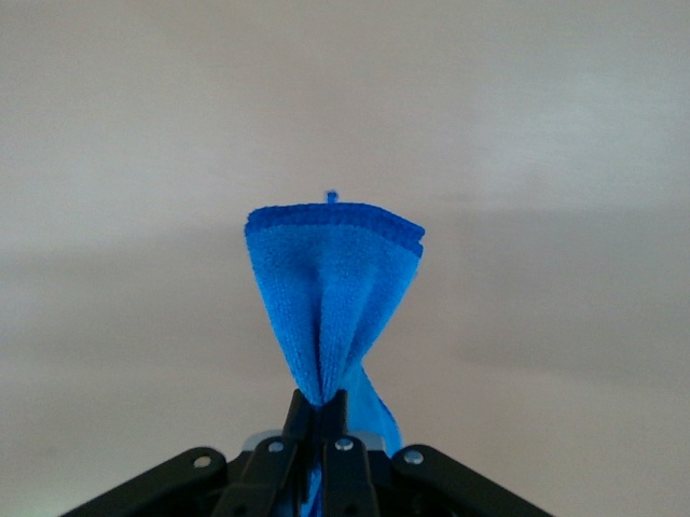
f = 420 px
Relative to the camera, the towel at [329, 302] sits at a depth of 15.0 centimetres.
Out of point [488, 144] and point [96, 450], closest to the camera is point [488, 144].
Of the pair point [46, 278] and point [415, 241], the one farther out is point [46, 278].
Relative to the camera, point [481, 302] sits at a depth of 39.1 centimetres.
